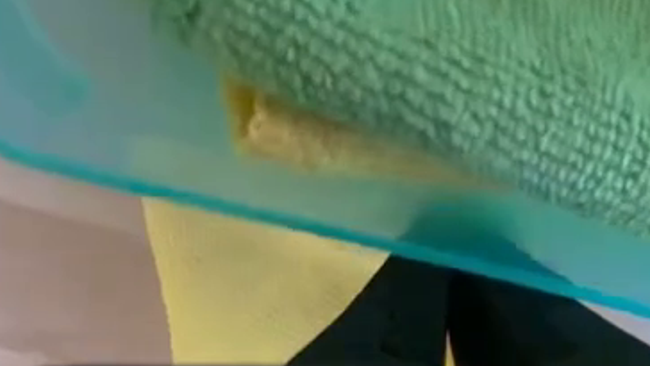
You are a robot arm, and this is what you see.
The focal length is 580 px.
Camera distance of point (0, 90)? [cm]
About 13.7cm.
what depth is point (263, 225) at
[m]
The depth is 0.143m.
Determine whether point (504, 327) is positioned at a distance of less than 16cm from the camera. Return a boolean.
True
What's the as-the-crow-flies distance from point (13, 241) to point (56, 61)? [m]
The distance is about 0.051m.
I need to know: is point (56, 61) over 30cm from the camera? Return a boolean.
False
